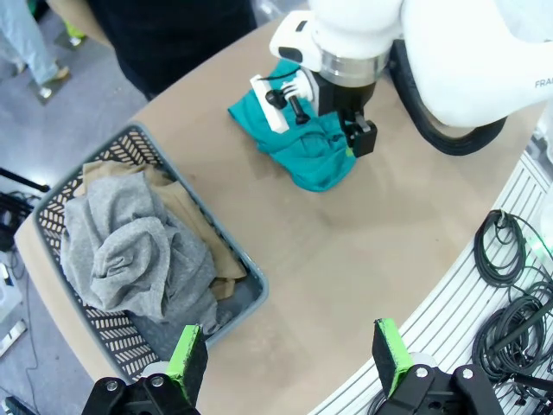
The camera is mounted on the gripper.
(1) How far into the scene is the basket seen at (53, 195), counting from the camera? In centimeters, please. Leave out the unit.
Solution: 37.3
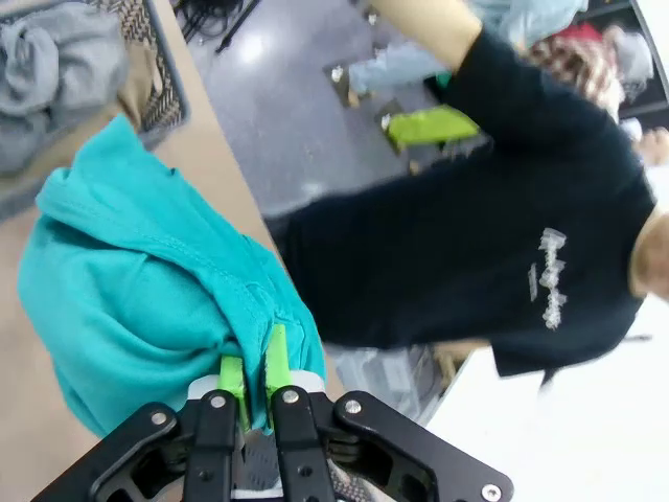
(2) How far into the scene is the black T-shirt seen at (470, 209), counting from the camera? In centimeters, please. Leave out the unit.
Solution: 50.2
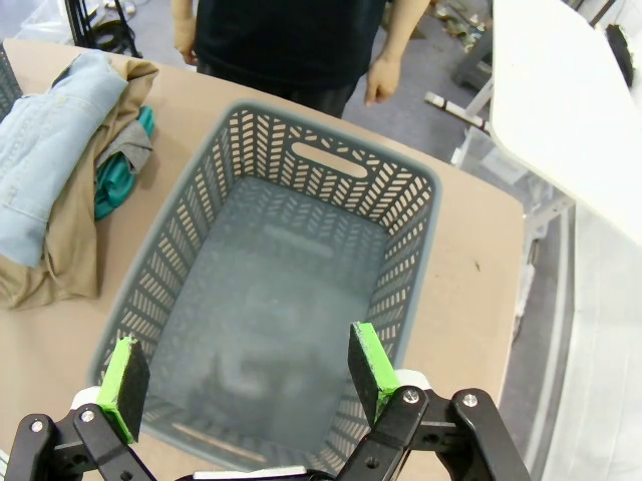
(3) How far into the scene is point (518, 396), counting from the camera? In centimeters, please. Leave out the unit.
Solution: 128.0
